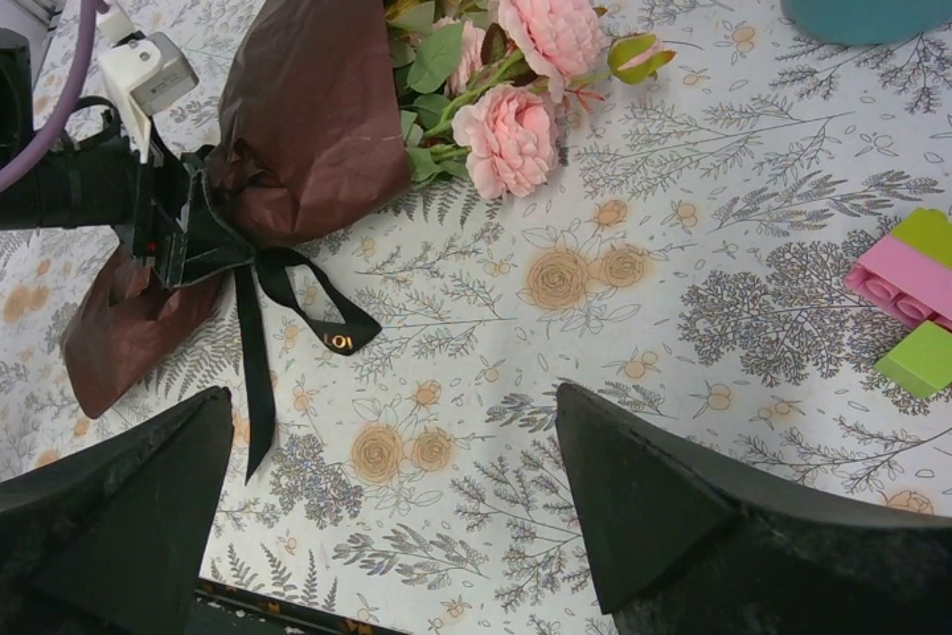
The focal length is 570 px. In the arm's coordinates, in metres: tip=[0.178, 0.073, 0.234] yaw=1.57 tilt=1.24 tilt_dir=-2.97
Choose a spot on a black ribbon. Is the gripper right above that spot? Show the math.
Black ribbon: at (347, 336)
Where the gripper would land: (566, 464)
Offset right in the picture ≈ -0.152 m
Offset up in the picture ≈ 0.100 m
Picture right, in the arm's axes = (cos(yaw), sin(yaw)) = (cos(1.57), sin(1.57)) = (0.001, 1.000)
Picture up, in the arm's axes = (-sin(yaw), cos(yaw)) = (-1.000, 0.001)
Move = offset right · picture right + offset up · picture up = -0.152 · (0.001, 1.000) + 0.100 · (-1.000, 0.001) = (-0.100, -0.152) m
Goal = tip + move = (0.178, 0.073) + (-0.100, -0.152) = (0.078, -0.079) m
Length of the move = √((-0.100)² + (-0.152)²) = 0.182 m
Lined up (within 0.02 m)? 0.182 ≥ 0.02, so no
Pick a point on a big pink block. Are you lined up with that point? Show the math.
Big pink block: at (899, 278)
Where the gripper would land: (566, 464)
Offset right in the picture ≈ 0.172 m
Offset up in the picture ≈ 0.078 m
Picture right, in the arm's axes = (cos(yaw), sin(yaw)) = (cos(1.57), sin(1.57)) = (0.001, 1.000)
Picture up, in the arm's axes = (-sin(yaw), cos(yaw)) = (-1.000, 0.001)
Move = offset right · picture right + offset up · picture up = 0.172 · (0.001, 1.000) + 0.078 · (-1.000, 0.001) = (-0.078, 0.172) m
Goal = tip + move = (0.178, 0.073) + (-0.078, 0.172) = (0.100, 0.245) m
Length of the move = √((-0.078)² + 0.172²) = 0.189 m
Lined up (within 0.02 m)? 0.189 ≥ 0.02, so no
